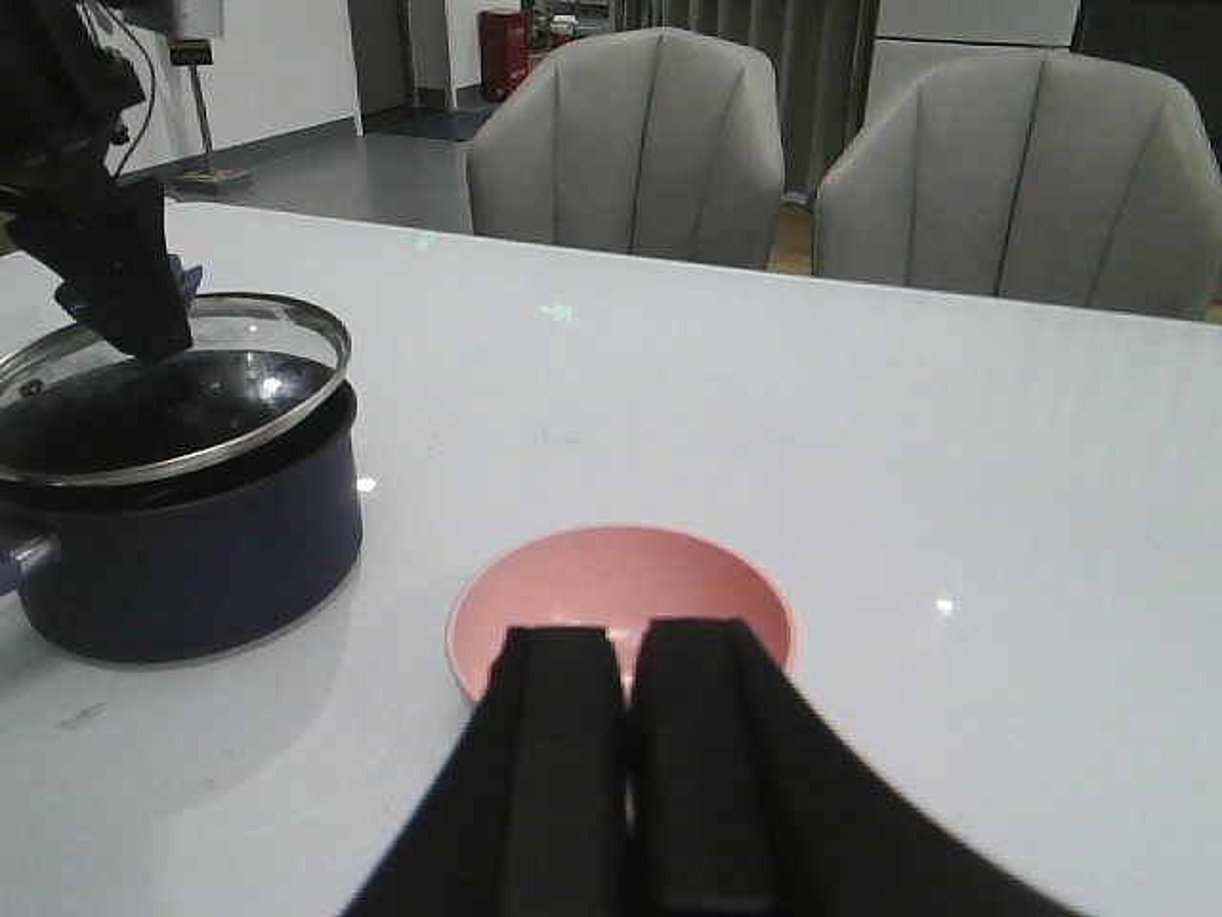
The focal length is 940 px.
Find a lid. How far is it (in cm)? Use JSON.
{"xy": [90, 419], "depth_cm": 42.7}
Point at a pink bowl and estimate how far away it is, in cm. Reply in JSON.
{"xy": [617, 577], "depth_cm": 42.9}
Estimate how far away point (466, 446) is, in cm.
61.3
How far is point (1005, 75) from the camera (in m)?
1.239
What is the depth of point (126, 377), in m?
0.449
